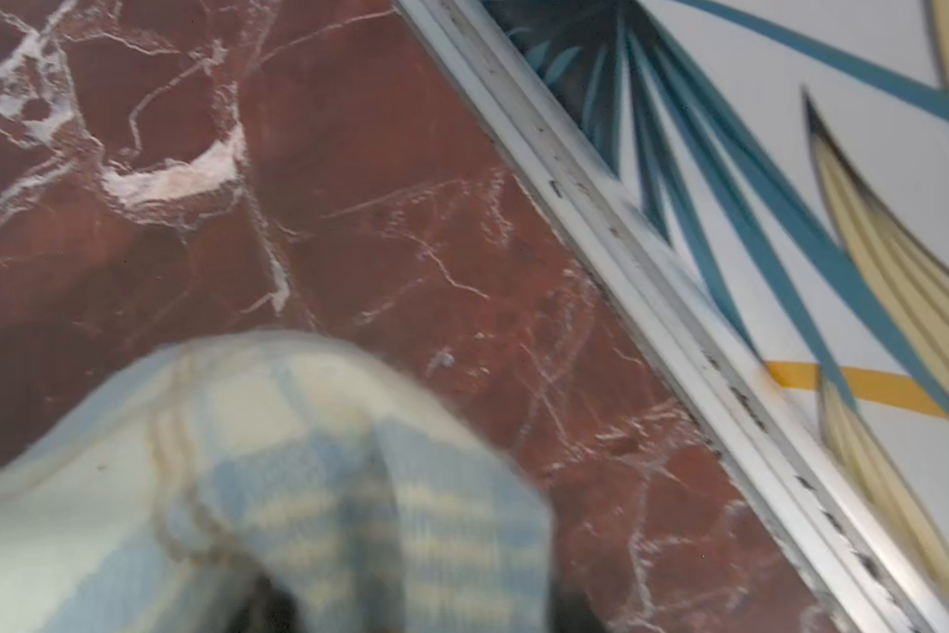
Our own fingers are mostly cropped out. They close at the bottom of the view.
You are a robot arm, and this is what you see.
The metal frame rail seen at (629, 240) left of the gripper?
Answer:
no
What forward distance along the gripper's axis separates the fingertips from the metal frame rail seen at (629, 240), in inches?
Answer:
8.6 inches
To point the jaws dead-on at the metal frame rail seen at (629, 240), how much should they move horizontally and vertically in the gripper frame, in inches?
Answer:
4.4 inches to the right and 1.1 inches down
